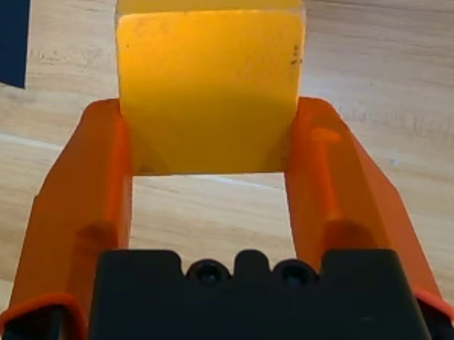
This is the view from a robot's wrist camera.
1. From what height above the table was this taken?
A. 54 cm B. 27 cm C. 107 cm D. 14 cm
B
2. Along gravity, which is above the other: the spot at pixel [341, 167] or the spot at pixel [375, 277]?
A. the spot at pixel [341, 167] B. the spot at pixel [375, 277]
B
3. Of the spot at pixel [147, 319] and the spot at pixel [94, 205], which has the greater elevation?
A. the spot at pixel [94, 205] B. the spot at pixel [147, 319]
B
